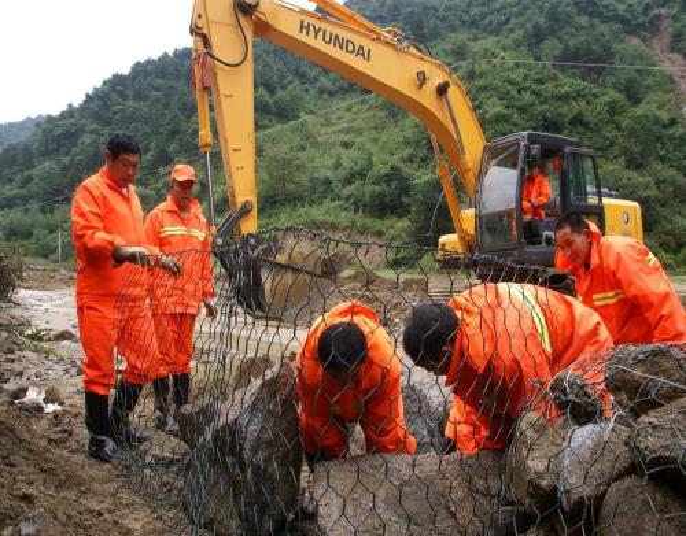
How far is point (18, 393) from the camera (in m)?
4.32
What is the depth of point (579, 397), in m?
2.26
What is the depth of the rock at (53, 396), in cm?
436.7
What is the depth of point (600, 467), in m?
1.96
